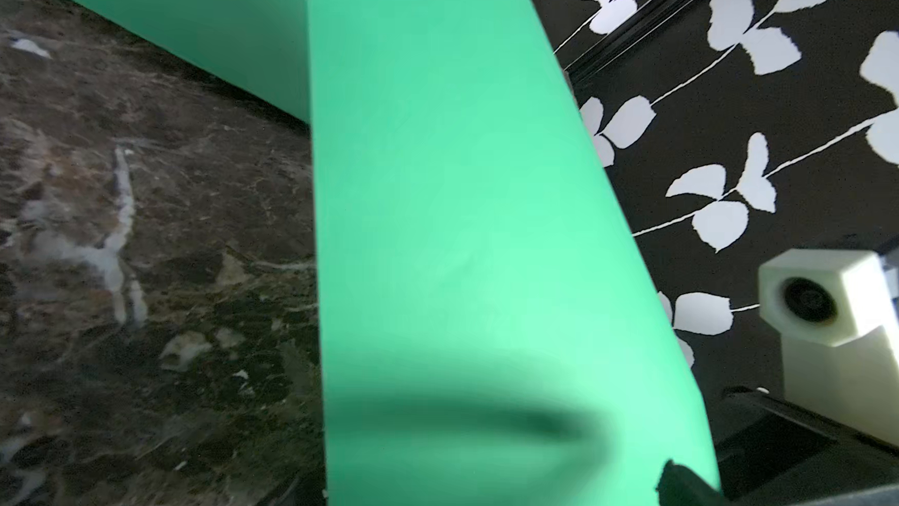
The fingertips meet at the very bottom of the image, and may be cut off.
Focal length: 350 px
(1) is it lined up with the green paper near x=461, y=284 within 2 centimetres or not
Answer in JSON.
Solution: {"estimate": false}
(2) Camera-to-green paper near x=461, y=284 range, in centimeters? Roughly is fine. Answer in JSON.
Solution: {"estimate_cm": 8}
